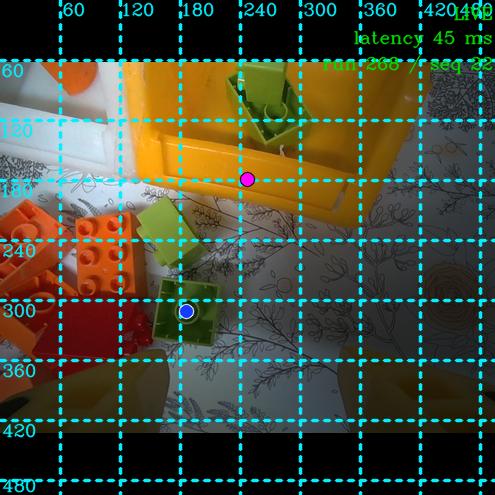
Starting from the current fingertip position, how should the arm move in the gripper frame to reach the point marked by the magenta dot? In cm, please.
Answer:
0.1 cm to the left, 3.9 cm up and 8.1 cm forward, gripper frame.
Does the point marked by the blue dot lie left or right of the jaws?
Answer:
Left, as far as I can tell.
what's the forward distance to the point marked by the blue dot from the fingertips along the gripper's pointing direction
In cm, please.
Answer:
Still 6.3 cm.
